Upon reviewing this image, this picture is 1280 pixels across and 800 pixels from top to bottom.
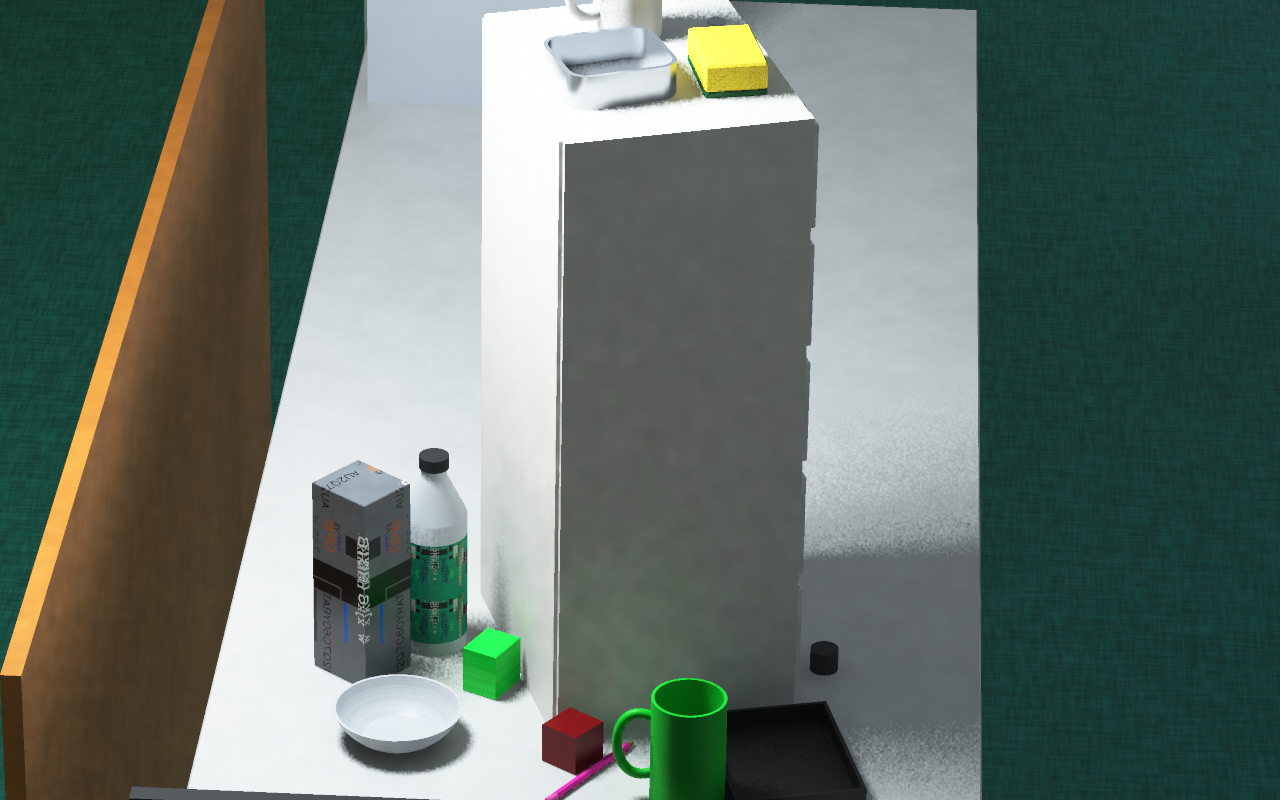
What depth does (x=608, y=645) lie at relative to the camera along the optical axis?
5.238 m

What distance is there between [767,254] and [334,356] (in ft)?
3.322

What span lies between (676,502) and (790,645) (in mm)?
213

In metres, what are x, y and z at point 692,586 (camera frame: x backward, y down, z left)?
(-5.233, 0.181, -0.051)

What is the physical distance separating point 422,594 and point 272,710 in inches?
7.64

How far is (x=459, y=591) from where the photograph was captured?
17.681ft

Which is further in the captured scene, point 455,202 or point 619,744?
point 455,202

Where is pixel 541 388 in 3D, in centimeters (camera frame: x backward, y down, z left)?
(-515.8, -1.1, 9.4)

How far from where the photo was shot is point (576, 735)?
520.1cm

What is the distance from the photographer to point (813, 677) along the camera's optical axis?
5388 millimetres

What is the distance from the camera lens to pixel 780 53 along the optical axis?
22.074 feet

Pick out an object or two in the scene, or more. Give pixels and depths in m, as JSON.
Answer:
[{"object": "mug", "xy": [681, 741], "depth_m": 5.112}, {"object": "bottle", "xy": [437, 560], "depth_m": 5.358}]

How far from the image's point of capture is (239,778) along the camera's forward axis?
5201 mm

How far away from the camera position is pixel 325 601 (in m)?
5.344

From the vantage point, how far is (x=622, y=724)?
514.2 cm

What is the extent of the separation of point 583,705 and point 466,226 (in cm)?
114.2

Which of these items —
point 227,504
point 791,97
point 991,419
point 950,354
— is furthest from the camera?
point 991,419

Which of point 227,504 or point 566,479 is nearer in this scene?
point 566,479
